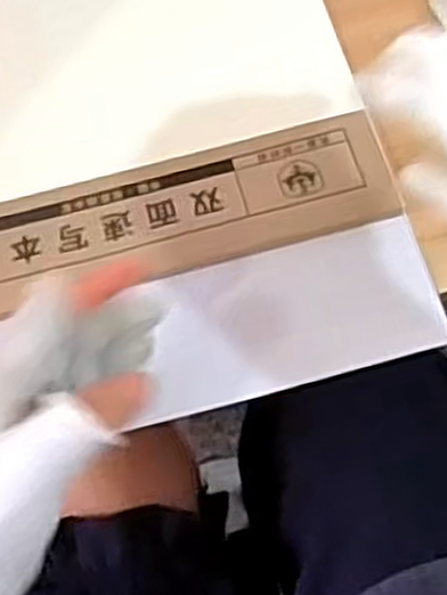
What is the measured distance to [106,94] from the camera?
1.557 feet

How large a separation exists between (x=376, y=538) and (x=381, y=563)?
1.3cm

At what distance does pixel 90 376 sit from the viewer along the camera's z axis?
1.286 feet

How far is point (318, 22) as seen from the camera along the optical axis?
486 millimetres

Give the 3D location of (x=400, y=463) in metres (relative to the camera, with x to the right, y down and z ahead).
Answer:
(0.103, 0.095, 0.529)

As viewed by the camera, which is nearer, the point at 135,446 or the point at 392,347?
the point at 392,347

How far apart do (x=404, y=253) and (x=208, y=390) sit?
0.118 metres

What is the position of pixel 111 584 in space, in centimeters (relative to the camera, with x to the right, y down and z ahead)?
(-6.1, 15.5, 50.8)

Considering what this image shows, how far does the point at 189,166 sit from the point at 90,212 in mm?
57

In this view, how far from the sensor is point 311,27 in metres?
0.486

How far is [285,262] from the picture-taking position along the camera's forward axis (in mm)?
446

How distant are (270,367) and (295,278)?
4.6cm

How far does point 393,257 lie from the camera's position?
1.448 feet

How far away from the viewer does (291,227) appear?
0.448 meters

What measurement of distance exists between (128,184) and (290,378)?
130 millimetres

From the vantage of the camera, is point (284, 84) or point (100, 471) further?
point (100, 471)

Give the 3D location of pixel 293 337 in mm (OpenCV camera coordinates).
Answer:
(34, 19, 438)

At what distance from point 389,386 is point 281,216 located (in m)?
0.145

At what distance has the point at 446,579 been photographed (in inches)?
19.92

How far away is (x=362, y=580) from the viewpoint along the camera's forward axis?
1.708 ft

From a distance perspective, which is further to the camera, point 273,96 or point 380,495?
point 380,495
